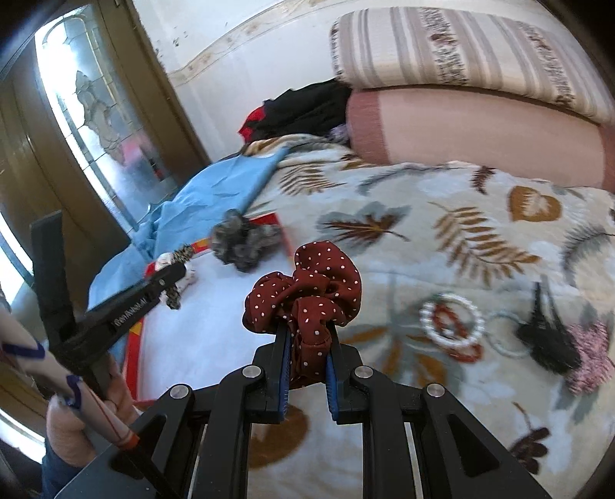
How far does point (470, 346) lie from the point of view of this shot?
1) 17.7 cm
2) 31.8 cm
1)
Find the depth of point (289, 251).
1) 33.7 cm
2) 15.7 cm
1)
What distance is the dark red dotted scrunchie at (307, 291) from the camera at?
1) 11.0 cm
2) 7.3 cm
1)
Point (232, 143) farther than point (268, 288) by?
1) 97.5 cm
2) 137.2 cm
1)
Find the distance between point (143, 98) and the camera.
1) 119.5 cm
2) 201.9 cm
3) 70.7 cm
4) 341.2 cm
3)
